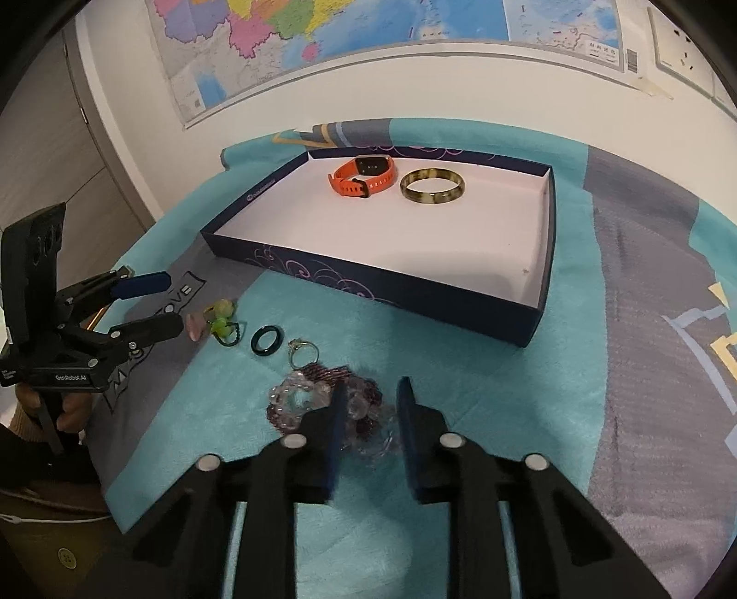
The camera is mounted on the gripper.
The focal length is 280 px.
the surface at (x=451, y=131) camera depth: 28 centimeters.
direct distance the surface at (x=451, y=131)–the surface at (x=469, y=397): 31 centimeters.
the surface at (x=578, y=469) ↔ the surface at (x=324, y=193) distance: 32 centimeters.
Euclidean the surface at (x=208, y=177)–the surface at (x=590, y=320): 90 centimeters.
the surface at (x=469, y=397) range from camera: 13 centimeters.
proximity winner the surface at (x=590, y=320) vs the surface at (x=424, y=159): The surface at (x=590, y=320).
